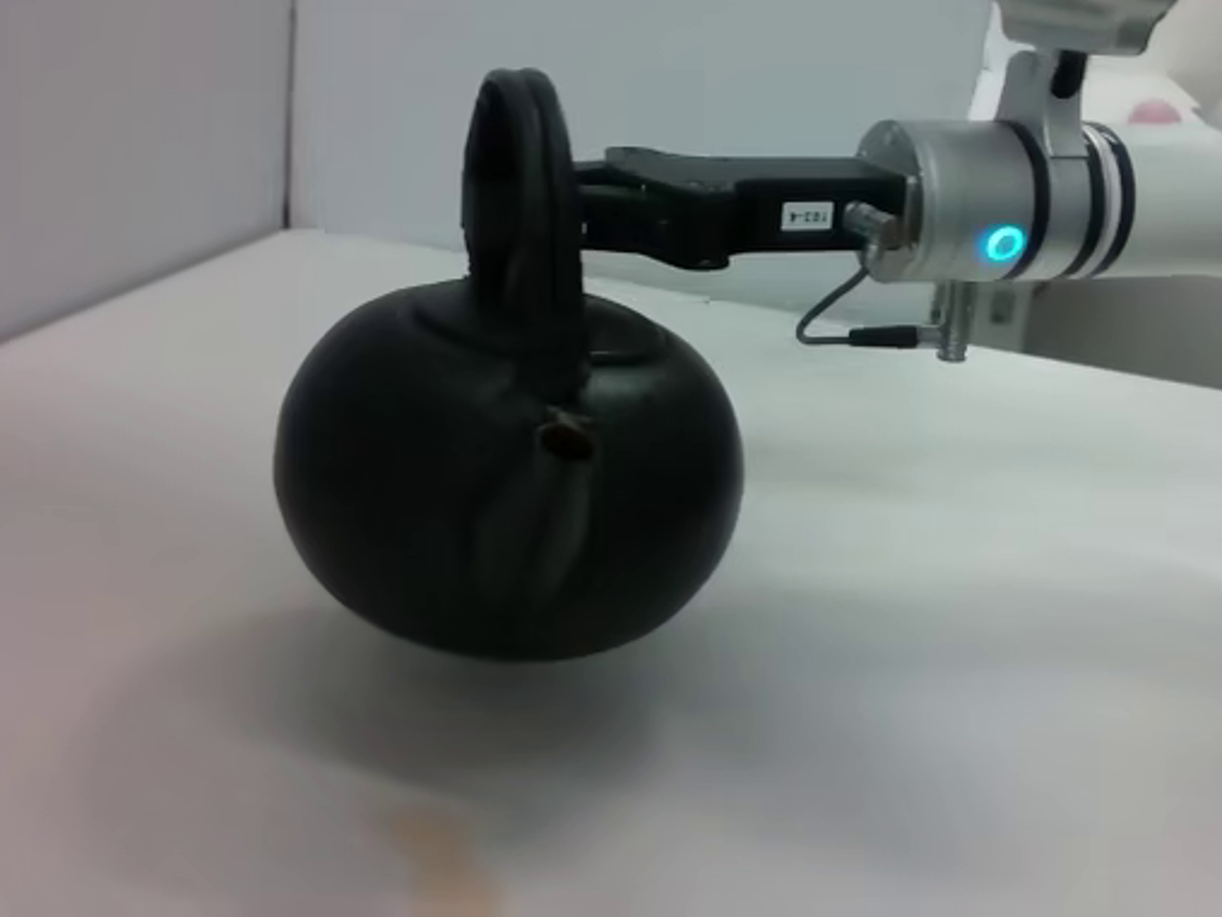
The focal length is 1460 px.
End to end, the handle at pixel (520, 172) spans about 0.07 m.
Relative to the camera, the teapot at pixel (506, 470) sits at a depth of 0.35 m.
